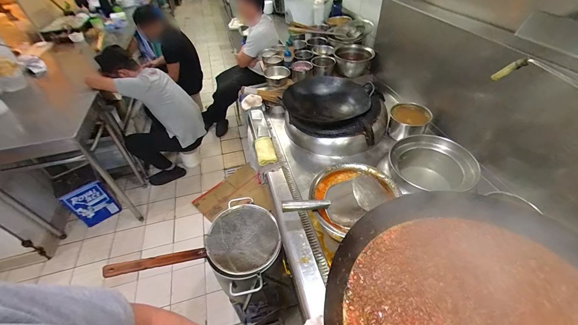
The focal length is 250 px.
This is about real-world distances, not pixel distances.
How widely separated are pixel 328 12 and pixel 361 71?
0.82 metres

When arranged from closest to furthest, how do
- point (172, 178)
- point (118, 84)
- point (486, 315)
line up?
point (486, 315) → point (118, 84) → point (172, 178)

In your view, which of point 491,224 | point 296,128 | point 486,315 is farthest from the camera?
point 296,128

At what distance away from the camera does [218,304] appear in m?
1.45

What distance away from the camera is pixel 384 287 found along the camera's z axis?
60.2cm

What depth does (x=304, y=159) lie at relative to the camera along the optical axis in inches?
51.73

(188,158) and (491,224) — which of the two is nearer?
(491,224)

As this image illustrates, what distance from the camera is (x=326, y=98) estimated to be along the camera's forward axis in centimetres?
135.2

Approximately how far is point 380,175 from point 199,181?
166.2cm

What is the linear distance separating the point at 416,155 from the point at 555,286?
0.58 meters

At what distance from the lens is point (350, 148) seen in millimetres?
1228

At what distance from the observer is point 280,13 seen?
2.49 m

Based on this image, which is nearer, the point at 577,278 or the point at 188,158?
the point at 577,278

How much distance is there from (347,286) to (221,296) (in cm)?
112.0

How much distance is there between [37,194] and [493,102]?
103.80 inches

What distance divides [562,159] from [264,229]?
1.04 m

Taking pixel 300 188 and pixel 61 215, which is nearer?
pixel 300 188

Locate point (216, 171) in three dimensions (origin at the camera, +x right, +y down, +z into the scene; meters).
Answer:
(-0.627, 0.075, 2.187)

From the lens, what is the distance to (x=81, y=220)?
176.5 centimetres

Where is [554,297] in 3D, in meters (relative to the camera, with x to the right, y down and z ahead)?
(0.599, 0.304, 0.571)

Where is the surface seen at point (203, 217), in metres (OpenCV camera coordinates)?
(-0.627, 0.401, 1.850)

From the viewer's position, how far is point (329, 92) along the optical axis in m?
1.35

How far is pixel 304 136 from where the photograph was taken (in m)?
1.31
